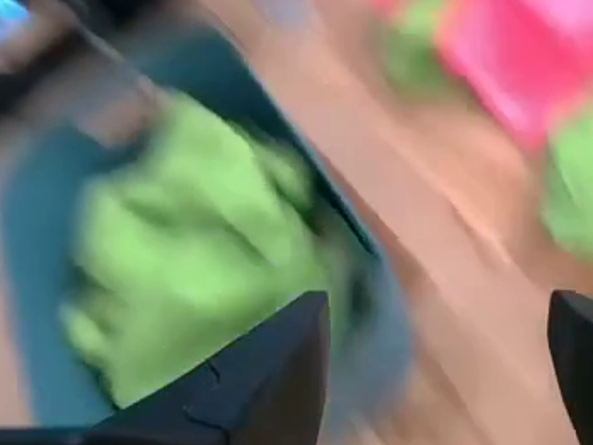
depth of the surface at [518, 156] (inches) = 14.0
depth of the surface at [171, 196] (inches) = 13.4
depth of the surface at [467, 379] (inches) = 12.4
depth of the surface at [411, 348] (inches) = 13.1
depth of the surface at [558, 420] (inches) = 11.1
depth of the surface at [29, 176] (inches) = 14.9
